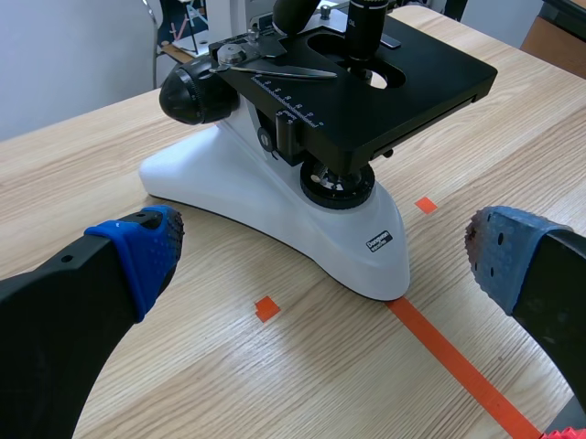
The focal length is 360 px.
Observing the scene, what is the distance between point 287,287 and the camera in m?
0.344

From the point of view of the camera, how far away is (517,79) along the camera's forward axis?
23.10 inches

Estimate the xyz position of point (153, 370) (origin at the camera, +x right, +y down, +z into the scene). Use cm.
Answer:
(-11.8, 12.0, 29.4)

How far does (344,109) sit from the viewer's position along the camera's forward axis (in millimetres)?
222

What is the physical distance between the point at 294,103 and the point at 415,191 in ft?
0.810

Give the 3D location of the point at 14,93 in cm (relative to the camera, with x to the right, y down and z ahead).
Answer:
(-83.8, -39.4, 105.9)

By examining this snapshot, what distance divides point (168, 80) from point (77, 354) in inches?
11.28

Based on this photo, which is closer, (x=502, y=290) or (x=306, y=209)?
(x=502, y=290)

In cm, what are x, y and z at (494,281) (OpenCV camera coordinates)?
(5.7, 1.6, 10.3)

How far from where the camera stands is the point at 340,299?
338mm

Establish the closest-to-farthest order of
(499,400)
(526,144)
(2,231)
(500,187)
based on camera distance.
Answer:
(499,400), (2,231), (500,187), (526,144)

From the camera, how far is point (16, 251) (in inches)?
14.29

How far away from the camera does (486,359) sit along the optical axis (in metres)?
0.306

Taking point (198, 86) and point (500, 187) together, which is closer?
point (198, 86)

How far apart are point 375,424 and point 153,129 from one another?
0.437 m

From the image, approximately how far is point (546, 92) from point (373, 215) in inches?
18.13

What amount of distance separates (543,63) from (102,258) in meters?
0.777

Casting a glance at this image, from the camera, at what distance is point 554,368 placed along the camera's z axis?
0.991 feet

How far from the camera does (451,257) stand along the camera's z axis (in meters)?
0.369

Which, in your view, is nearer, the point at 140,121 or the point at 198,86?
the point at 198,86

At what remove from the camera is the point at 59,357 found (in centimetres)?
7.0

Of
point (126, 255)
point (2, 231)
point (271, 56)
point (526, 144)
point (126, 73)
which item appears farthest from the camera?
point (126, 73)

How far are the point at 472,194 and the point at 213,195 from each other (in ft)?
0.978
